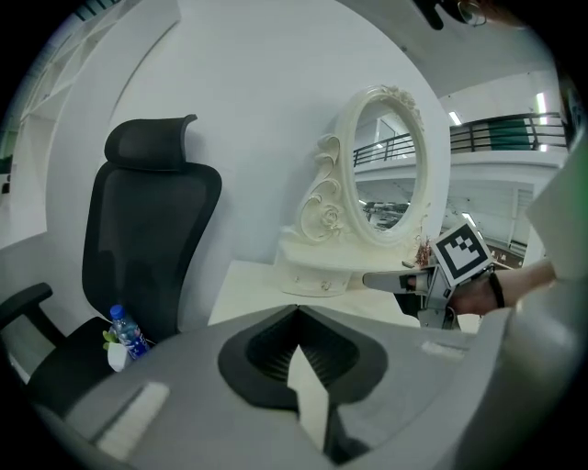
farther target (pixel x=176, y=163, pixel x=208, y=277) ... pixel x=208, y=277
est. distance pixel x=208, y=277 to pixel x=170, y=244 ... 20.9 cm
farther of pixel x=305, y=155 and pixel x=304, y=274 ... pixel x=305, y=155
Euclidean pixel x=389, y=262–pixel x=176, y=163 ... 73.9 cm
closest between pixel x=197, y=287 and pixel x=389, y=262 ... pixel x=197, y=287
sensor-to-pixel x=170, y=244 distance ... 25.3 cm
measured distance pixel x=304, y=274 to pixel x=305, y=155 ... 38.1 cm
